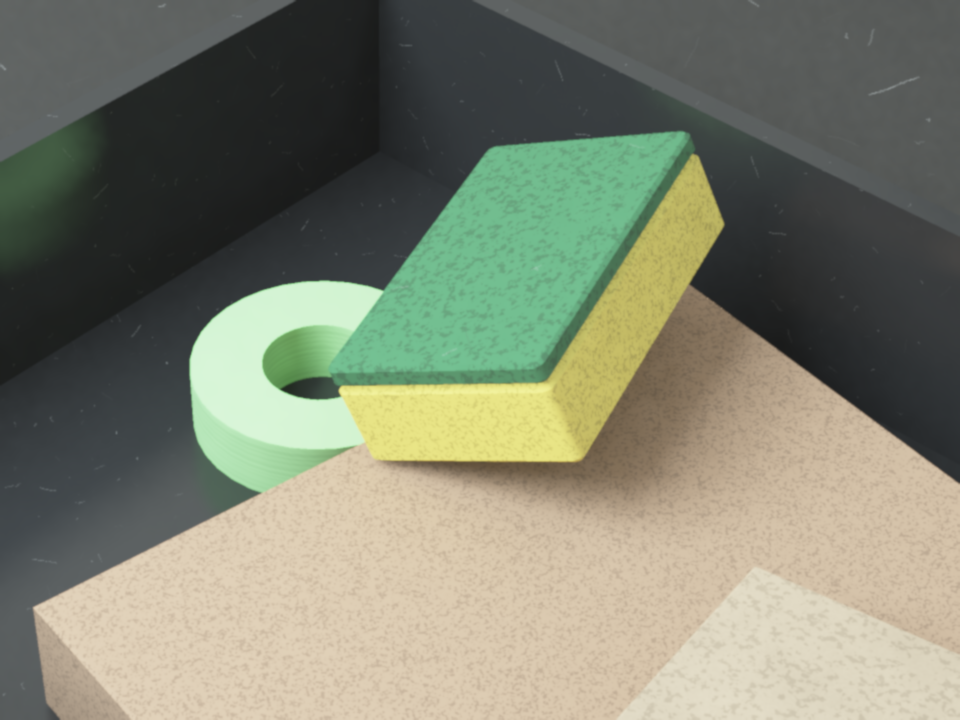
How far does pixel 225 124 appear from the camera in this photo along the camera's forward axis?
0.69m

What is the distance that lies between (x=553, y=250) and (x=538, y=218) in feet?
0.06

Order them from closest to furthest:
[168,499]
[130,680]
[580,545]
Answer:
[130,680], [580,545], [168,499]

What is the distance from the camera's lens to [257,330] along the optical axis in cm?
65.7

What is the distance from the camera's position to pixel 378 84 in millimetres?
740

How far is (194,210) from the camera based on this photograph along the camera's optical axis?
697 millimetres

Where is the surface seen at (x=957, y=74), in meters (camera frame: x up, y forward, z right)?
(0.097, 0.804, 0.163)

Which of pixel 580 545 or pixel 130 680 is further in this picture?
pixel 580 545

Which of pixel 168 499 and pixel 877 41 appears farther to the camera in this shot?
pixel 877 41

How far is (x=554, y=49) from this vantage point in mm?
678

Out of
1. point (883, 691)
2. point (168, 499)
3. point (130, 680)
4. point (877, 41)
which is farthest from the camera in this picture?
point (877, 41)

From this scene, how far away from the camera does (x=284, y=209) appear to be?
2.399 ft

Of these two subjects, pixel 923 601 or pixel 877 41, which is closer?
pixel 923 601

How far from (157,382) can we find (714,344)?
158mm

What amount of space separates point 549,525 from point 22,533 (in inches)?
5.66

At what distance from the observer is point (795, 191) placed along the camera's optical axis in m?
0.64

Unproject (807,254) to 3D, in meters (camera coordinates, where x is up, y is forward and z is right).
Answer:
(0.029, 0.650, 0.090)

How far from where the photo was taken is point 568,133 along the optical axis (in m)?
0.69

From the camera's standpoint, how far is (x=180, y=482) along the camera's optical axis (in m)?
0.64

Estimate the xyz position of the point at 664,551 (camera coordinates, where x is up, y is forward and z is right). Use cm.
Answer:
(-4.6, 57.2, 4.5)

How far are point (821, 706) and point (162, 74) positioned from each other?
27.6 cm

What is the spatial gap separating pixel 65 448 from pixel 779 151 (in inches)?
8.29

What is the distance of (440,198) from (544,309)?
0.18 m
